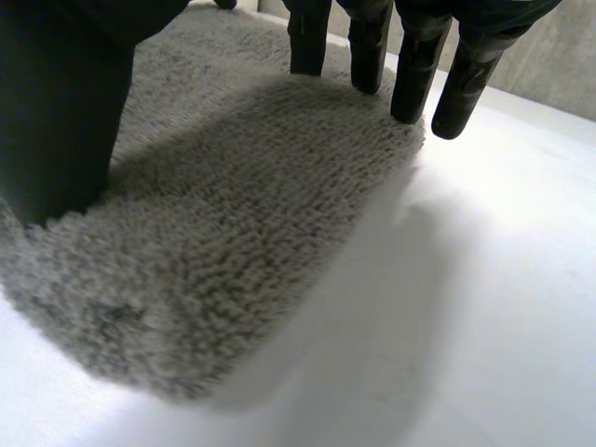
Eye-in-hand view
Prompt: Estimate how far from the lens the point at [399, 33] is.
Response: ~62.9 cm

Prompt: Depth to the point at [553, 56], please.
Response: ~49.2 cm

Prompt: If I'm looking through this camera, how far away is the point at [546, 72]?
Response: ~50.2 cm

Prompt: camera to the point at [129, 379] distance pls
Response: ~12.0 cm

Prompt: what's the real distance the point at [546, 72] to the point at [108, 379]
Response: ~61.6 cm

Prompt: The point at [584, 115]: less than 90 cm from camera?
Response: Yes

